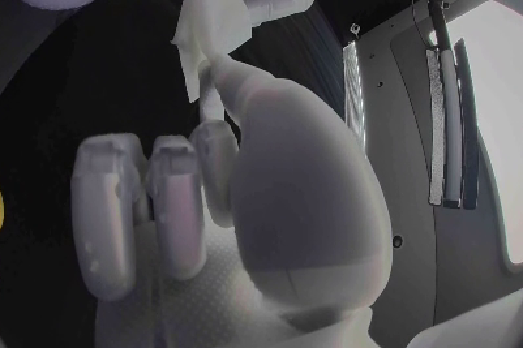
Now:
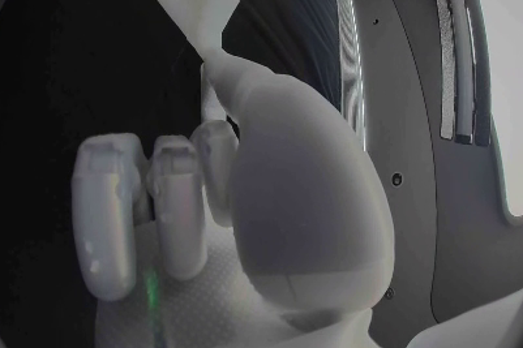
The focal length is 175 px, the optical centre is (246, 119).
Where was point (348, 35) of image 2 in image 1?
[354, 98]
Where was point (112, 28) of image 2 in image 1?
[137, 72]
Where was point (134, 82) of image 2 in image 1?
[152, 126]
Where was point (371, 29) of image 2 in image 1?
[375, 92]
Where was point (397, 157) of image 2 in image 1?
[396, 218]
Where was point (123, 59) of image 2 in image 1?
[143, 103]
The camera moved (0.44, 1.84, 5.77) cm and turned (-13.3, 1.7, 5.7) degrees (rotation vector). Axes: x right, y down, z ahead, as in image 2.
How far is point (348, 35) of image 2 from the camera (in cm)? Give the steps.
Same point in image 1: (354, 98)
Lens distortion: too large to triangulate
Estimated depth: about 174.2 cm
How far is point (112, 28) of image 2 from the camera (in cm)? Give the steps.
Same point in image 1: (137, 72)
Lens distortion: too large to triangulate
Estimated depth: about 43.3 cm
